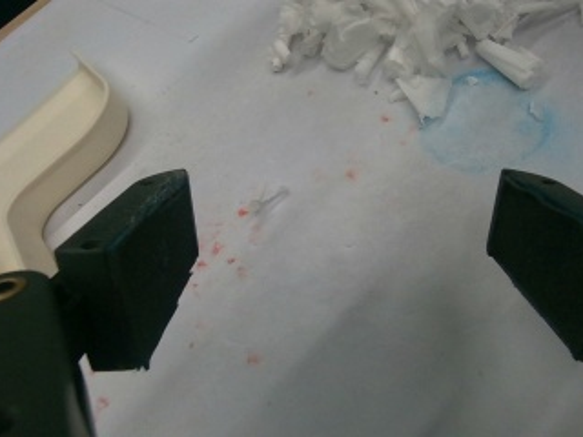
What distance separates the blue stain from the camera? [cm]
14.4 centimeters
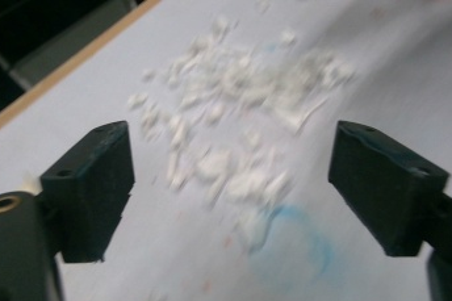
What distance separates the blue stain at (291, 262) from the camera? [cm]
16.1 centimeters
